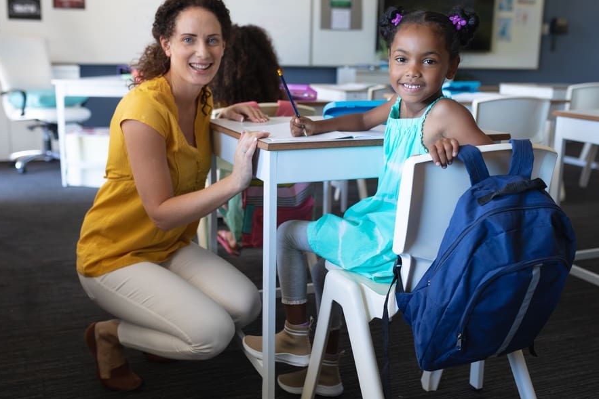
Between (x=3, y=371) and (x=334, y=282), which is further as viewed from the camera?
(x=3, y=371)

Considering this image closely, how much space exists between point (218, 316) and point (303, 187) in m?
0.74

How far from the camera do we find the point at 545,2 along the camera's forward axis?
699 centimetres

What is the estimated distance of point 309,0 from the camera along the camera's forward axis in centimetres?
606

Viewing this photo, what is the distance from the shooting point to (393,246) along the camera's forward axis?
1195 mm

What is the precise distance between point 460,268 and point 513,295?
111mm

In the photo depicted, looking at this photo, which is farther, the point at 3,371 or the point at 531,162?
the point at 3,371

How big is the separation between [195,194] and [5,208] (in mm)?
2771

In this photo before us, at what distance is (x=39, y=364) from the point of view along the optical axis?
188 cm

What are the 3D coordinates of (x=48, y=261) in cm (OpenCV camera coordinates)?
(-113, 28, 283)

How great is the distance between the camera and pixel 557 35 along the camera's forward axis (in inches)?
281

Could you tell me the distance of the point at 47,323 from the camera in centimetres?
217

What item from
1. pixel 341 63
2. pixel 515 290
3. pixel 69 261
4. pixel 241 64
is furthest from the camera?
pixel 341 63

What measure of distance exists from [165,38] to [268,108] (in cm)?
52

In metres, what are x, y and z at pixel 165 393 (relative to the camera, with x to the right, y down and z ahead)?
(-0.37, 0.53, 1.72)

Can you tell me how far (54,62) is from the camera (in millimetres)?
5482

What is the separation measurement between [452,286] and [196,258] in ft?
2.96

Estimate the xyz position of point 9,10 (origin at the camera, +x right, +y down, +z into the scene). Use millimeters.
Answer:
(-2464, -1611, 5324)

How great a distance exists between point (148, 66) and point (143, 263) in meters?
0.53

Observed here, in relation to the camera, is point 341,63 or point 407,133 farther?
point 341,63

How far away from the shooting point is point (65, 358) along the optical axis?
192cm

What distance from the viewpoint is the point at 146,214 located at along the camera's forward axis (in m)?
1.66

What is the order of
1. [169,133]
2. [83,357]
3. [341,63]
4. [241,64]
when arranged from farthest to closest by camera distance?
[341,63] > [241,64] > [83,357] > [169,133]
